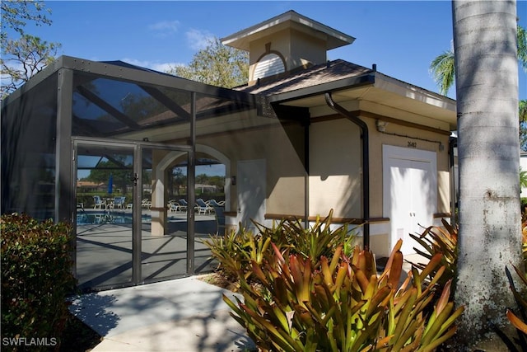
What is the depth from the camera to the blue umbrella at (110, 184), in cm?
584.0
